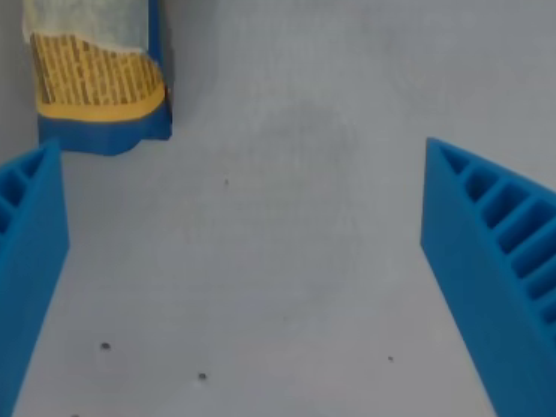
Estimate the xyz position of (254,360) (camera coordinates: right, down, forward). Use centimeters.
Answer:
(-0.8, 5.3, 32.0)

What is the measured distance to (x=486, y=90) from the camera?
0.265 metres

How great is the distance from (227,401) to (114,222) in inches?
3.33

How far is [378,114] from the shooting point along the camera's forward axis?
10.58 inches

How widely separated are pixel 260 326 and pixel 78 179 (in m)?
0.081

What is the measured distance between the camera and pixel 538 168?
0.280 metres

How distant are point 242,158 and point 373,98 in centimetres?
4.4

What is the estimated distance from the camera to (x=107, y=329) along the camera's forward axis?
312mm

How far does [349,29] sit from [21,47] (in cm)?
9.4

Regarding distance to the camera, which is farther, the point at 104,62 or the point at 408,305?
the point at 408,305

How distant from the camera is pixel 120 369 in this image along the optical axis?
0.322 meters

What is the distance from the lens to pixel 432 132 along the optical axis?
27.2 cm

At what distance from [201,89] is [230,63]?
0.012 m

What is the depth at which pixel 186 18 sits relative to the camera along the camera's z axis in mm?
251

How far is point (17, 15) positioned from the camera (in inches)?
9.82

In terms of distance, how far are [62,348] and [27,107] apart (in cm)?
9.4

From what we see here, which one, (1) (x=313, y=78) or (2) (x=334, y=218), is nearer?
(1) (x=313, y=78)

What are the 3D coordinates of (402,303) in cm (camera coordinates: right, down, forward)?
(4.2, 3.2, 30.7)

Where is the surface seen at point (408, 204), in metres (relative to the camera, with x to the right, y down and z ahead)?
(0.041, -0.001, 0.286)

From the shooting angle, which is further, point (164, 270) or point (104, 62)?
point (164, 270)

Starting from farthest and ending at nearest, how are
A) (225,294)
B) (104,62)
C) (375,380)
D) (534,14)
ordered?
1. (375,380)
2. (225,294)
3. (534,14)
4. (104,62)

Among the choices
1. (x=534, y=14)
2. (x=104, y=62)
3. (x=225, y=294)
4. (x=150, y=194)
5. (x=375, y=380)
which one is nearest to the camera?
(x=104, y=62)

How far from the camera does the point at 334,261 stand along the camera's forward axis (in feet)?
0.977
